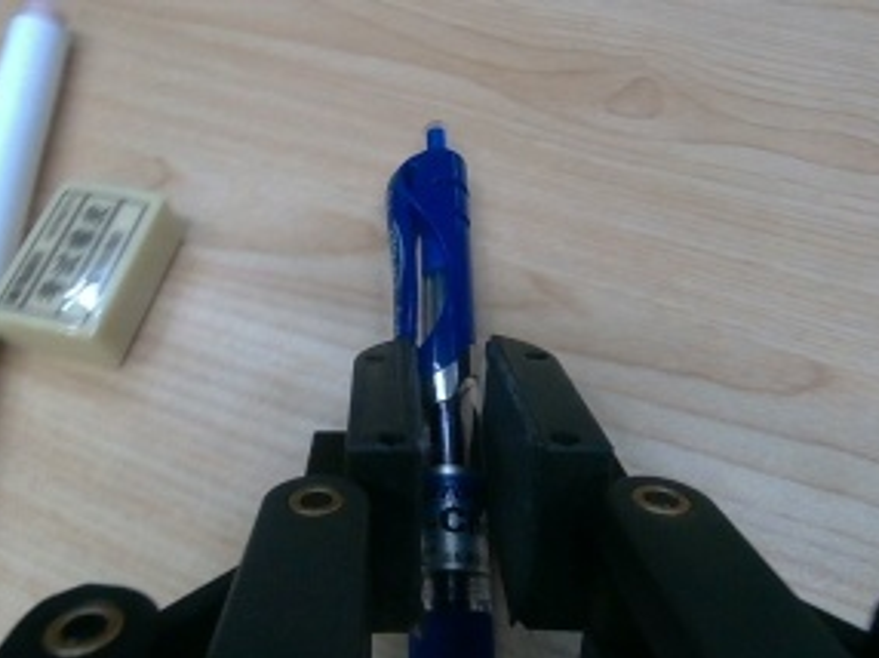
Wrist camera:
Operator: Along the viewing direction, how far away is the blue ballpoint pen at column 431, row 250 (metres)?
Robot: I'd estimate 0.11 metres.
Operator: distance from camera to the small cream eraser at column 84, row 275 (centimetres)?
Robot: The camera is 12 centimetres from the small cream eraser at column 84, row 275.
